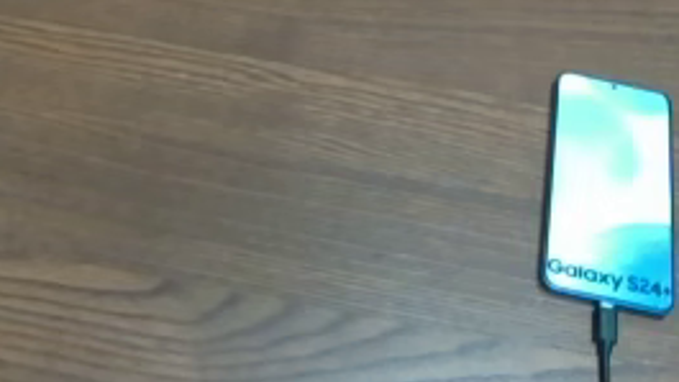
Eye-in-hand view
Question: Need depth of the spot at pixel 188,152 from the camera. (Unit: centimetres) Round it.
Answer: 50cm.

Question: The spot at pixel 490,173 — depth? (Unit: centimetres) Round it.
Answer: 51cm.

Question: how far between the spot at pixel 162,149 and the spot at pixel 249,134
(Unit: centimetres) Round it.
Answer: 5cm.

Question: How much distance separates the camera from the spot at pixel 303,188? (Unit: centimetres) Round it.
Answer: 49cm.

Question: Please determine how far apart the spot at pixel 188,152 and the spot at pixel 664,155 are. (Unit: centimetres) Round it.
Answer: 29cm.

Question: Find the depth of the spot at pixel 249,134. (Unit: centimetres) Round it.
Answer: 51cm.

Question: Report the depth value at the spot at pixel 664,155. (Unit: centimetres) Round it.
Answer: 52cm.

Question: From the viewpoint of this shot, is the spot at pixel 621,373 under 97cm away? (yes/no)
Answer: Yes.

